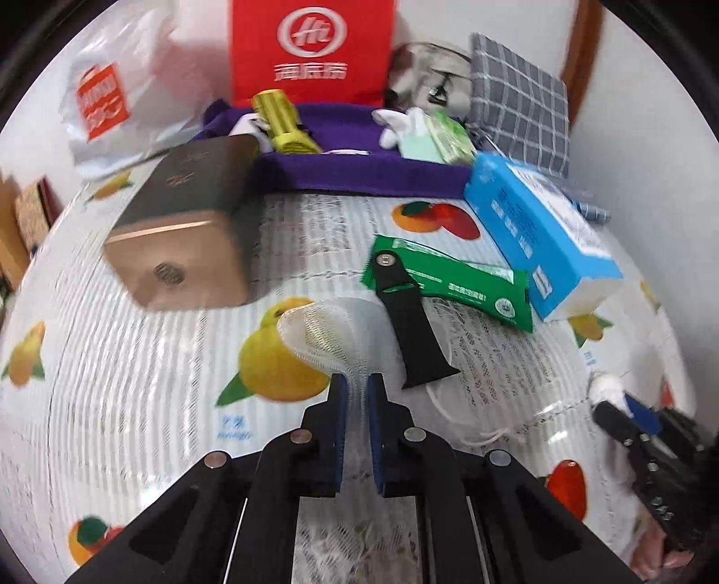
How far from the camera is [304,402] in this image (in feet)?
0.414

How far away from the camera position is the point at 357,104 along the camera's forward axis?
32.0 cm

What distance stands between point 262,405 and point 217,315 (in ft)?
0.206

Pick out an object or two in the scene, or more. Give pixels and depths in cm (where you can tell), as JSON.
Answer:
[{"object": "bronze-ended dark box", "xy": [184, 229], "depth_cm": 10.4}, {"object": "fruit-print tablecloth", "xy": [135, 369], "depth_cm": 12.1}, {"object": "white mesh pouch", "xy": [315, 333]}, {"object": "black watch strap", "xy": [409, 333], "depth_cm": 15.1}, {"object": "pale green tissue pack", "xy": [427, 139], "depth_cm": 24.7}, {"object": "purple fabric tray", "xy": [351, 171], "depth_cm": 21.1}]

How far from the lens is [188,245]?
0.111 metres

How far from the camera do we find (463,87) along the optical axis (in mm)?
303

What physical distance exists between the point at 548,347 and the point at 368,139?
314 millimetres

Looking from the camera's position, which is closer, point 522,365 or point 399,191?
point 522,365

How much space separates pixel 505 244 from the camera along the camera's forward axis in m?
0.204

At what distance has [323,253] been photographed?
18.6cm

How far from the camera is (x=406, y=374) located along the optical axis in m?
0.139

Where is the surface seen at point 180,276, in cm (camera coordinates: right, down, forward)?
(-9.2, -1.9, 12.5)

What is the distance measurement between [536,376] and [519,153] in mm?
398

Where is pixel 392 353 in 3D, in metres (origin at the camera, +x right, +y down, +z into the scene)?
(0.019, 0.022, 0.143)

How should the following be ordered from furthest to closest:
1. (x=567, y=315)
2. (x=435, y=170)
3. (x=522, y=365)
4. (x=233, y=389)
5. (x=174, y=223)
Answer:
(x=435, y=170)
(x=567, y=315)
(x=522, y=365)
(x=233, y=389)
(x=174, y=223)

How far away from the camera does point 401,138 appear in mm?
257

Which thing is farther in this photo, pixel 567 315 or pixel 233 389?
pixel 567 315

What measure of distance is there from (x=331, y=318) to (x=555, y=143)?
0.536 metres
